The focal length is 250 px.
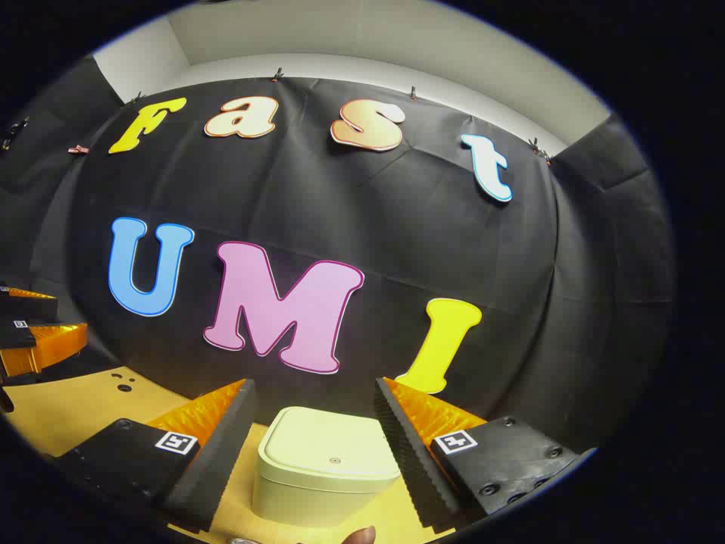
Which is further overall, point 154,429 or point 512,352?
point 512,352

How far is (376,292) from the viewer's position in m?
0.54

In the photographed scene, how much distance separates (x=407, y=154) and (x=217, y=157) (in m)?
0.51

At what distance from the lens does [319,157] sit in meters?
0.55

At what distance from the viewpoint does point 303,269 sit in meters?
0.52

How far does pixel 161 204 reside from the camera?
1.511ft

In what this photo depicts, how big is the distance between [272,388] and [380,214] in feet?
1.85

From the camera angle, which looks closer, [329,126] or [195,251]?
[195,251]

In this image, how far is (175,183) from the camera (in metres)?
0.47

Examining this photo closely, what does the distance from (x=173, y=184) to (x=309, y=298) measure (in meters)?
0.52

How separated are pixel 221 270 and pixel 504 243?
0.74m

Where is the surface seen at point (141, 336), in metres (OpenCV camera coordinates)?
(-0.651, 0.219, 0.473)

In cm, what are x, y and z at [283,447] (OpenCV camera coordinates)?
(-9.6, 28.6, 24.6)

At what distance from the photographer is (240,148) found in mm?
513

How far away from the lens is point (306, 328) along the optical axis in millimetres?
523

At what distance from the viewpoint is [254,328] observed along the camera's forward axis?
1.673 feet
